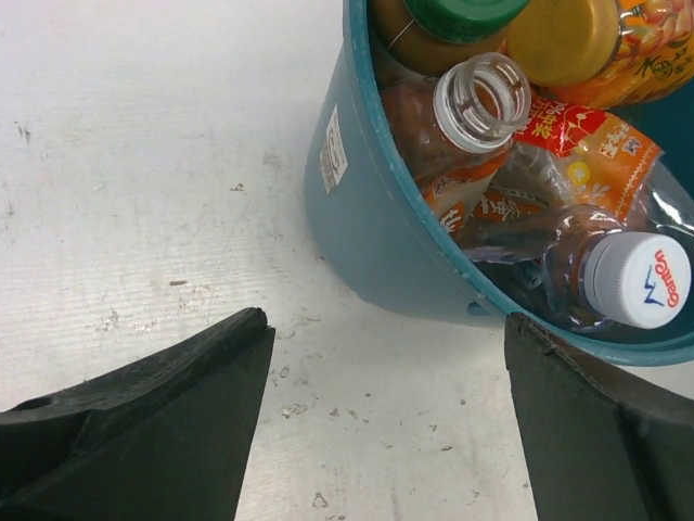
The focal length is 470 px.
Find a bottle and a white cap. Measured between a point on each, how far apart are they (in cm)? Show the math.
Bottle: pixel (608, 53), depth ~ 18.0 cm
White cap: pixel (638, 265), depth ~ 14.9 cm
Difference in the image plane ~ 8.2 cm
Depth difference = 18.0 - 14.9 = 3.1 cm
Total distance = sqrt(difference in the image plane**2 + depth difference**2) = sqrt(8.2**2 + 3.1**2) = 8.8 cm
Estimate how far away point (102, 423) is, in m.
0.067
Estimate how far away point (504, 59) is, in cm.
15.5
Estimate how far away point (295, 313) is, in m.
0.402
